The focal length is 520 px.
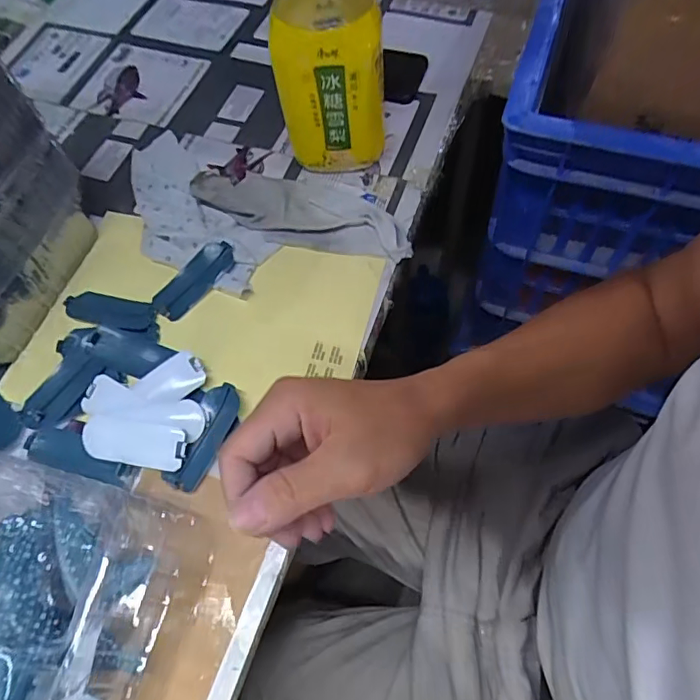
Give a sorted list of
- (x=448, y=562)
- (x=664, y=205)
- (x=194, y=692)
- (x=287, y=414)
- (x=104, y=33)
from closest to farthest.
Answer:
(x=287, y=414) < (x=194, y=692) < (x=664, y=205) < (x=448, y=562) < (x=104, y=33)

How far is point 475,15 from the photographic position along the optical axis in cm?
65.9

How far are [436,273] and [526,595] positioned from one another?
66.5 centimetres

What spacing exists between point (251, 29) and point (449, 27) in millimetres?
241

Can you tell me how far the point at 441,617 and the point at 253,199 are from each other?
42.3cm

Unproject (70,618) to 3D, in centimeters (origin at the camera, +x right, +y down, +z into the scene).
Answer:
(-16.4, 15.7, 30.7)

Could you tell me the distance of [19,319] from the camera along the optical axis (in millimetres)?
438

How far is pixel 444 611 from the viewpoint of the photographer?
47.7cm

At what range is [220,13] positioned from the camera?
66.7cm

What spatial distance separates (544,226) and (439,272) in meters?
0.49

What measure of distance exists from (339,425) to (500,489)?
302mm

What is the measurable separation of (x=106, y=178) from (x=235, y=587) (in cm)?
42.8

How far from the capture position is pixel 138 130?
58.4 cm

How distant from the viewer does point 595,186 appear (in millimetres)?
449

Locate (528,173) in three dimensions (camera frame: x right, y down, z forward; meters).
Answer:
(0.158, -0.156, 0.464)

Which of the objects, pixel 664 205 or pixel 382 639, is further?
pixel 382 639

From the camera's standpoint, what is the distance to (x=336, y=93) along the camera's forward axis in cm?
45.0

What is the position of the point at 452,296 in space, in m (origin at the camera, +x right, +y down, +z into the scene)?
(0.211, -0.111, 1.080)

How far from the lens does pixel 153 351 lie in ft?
1.44

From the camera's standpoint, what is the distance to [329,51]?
41.8 centimetres

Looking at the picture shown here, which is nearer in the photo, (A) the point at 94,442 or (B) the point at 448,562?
(A) the point at 94,442

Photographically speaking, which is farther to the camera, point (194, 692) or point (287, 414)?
point (194, 692)

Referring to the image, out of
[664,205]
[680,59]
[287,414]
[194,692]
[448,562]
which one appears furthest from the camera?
[448,562]
